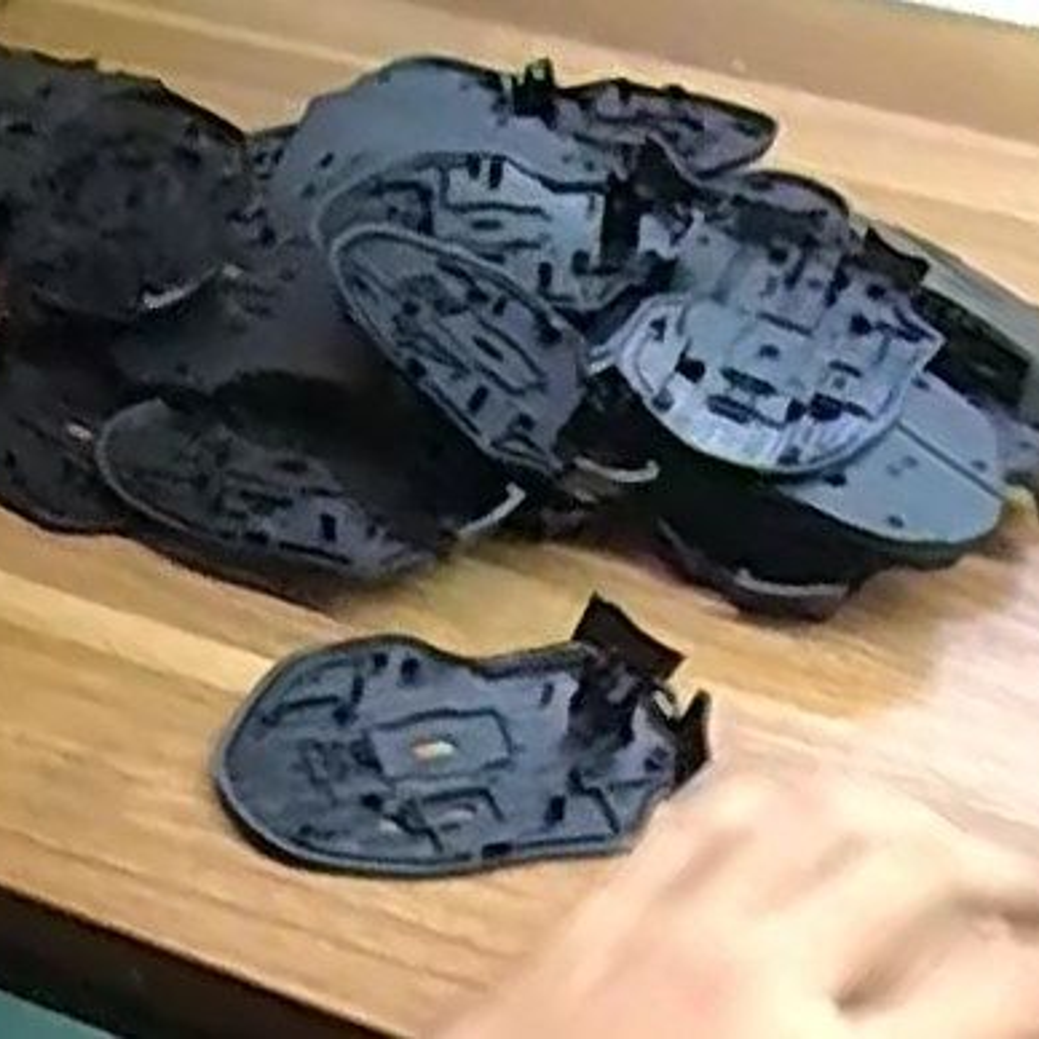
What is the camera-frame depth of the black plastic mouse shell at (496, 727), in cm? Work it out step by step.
Edges: (215, 788), (709, 706)
Actual size across the view ~ 12.1 cm
Size in the image = sqrt((709 - 215)**2 + (788 - 706)**2) = 501 px
Focal length ~ 1820 px
Distance = focal length * actual size / size in the image = 1820 * 12.1 / 501 = 44.0 cm
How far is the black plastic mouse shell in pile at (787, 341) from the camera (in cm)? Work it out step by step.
Edges: (866, 253), (689, 448)
Actual size across the view ~ 7.6 cm
Size in the image = sqrt((866 - 689)**2 + (448 - 253)**2) = 263 px
Distance = focal length * actual size / size in the image = 1820 * 7.6 / 263 = 52.6 cm
